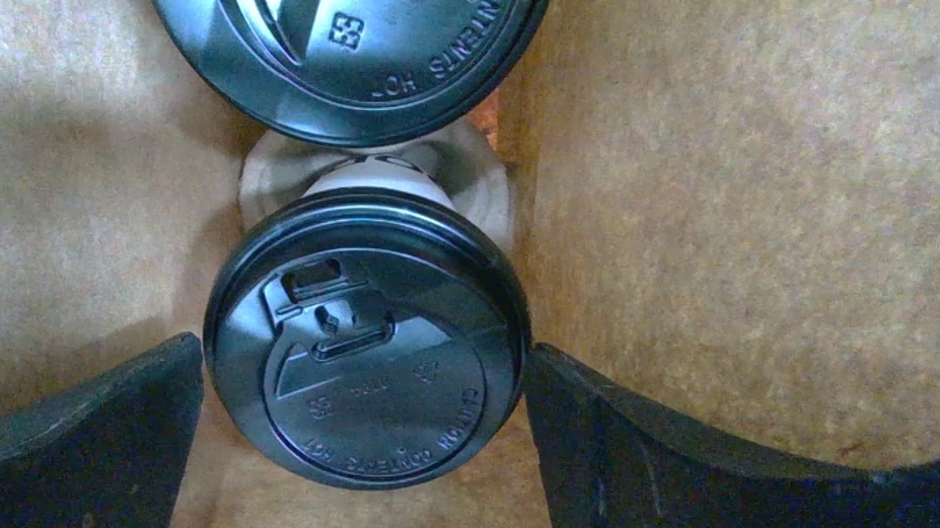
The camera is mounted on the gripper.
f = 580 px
Does a 20 centimeters opening suffice to grasp the black lid @ (368, 326) across its width? Write 1 for yes and 0 for no. -> 1
Tell me the distance from the viewpoint to the black lid @ (368, 326). In centimeters, please. -> 13.9 centimeters
